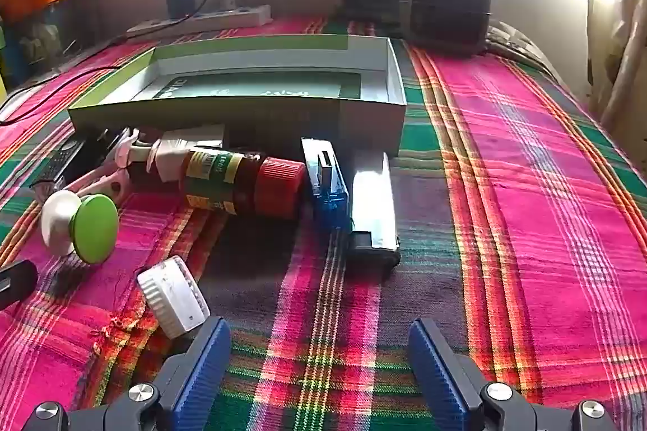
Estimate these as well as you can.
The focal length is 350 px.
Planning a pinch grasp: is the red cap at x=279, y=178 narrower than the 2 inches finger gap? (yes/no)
Yes
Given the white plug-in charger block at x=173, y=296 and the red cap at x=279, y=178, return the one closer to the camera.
The white plug-in charger block
